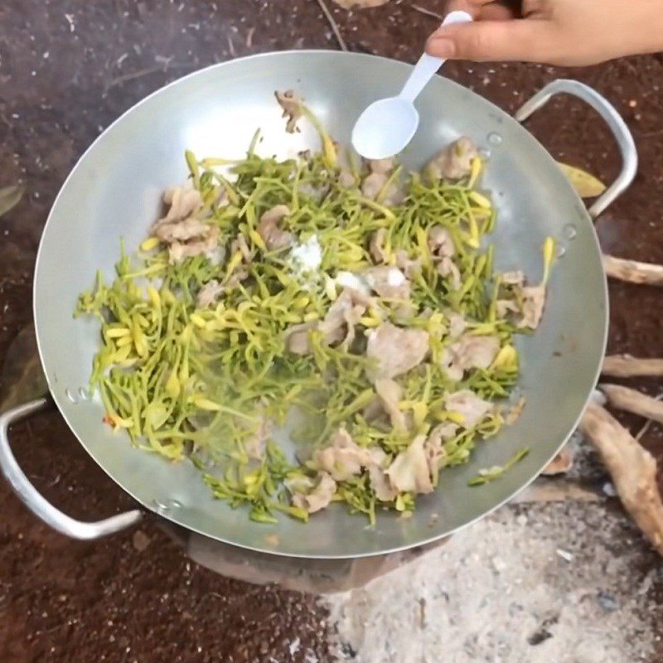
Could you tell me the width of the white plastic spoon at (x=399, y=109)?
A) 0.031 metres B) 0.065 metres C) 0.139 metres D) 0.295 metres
A)

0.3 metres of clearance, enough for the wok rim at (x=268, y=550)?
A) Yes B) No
B)

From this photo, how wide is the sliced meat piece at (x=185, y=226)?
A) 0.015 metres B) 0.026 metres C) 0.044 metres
C)

